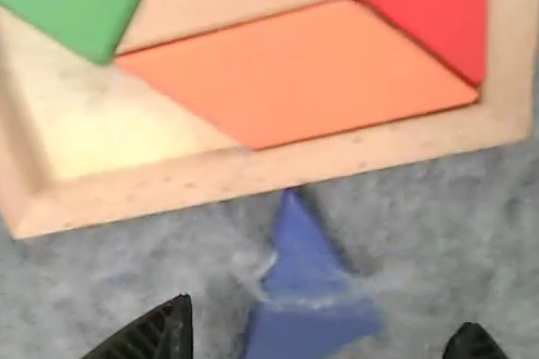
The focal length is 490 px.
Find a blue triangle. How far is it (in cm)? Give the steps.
Position in the image: (299, 302)
Endpoints: (260, 289), (379, 322)
Size in pixels = √((379 - 260)² + (322 - 289)²) = 123 px
Actual size ≈ 3.5 cm
Depth = focal length × actual size / size in pixels = 490 × 3.5 / 123 = 13.9 cm
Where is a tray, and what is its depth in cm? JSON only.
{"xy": [251, 172], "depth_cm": 11.2}
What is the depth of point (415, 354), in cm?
14.6
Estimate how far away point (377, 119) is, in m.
0.106
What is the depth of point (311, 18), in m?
0.096
